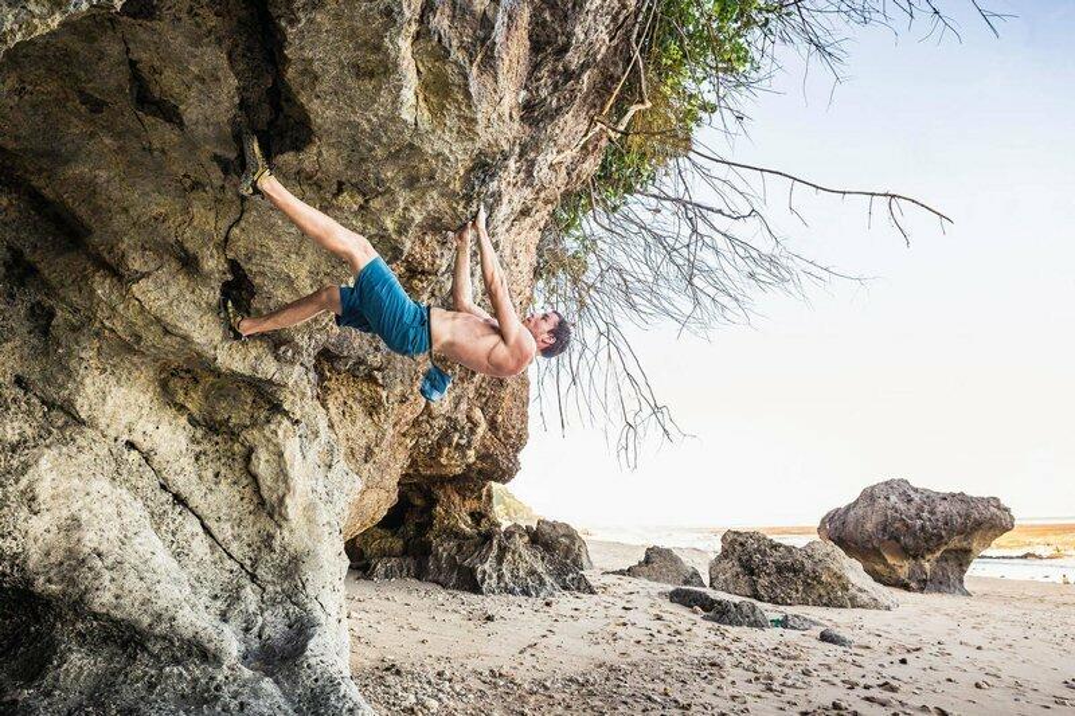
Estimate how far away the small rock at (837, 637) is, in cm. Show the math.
Edge pixels: (819, 633), (853, 641)
Physical size ≈ 30.7 cm
Size in the image = sqrt((853 - 819)^2 + (641 - 633)^2) = 35 px
Focal length ≈ 780 px
Distance = focal length * physical size / size in the image = 780 * 30.7 / 35 = 684.2 cm
